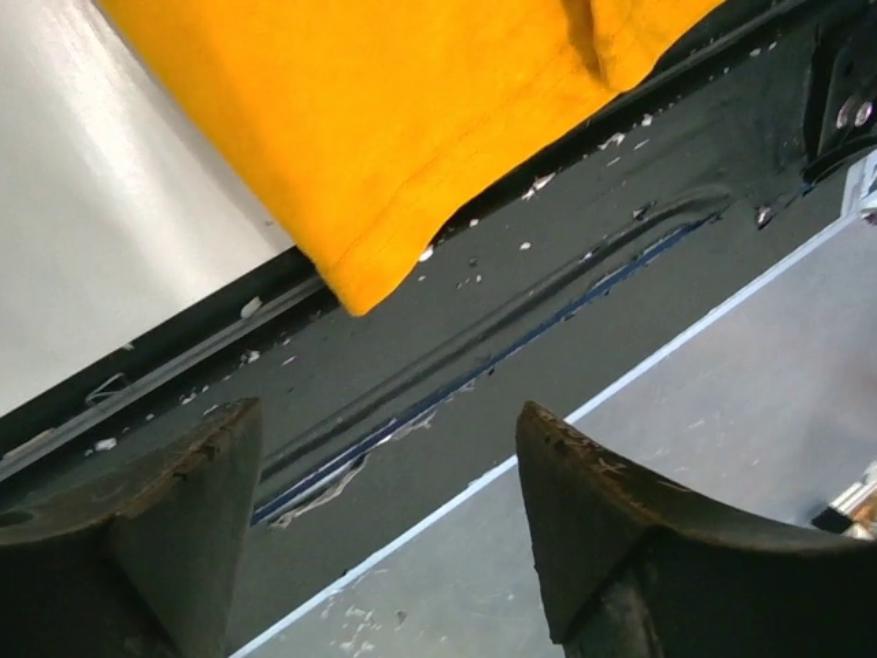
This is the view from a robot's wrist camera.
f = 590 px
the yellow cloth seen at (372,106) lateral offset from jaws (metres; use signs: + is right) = -0.004
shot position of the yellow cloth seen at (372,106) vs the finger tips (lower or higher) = higher
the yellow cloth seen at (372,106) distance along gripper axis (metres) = 0.071
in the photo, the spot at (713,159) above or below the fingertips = above
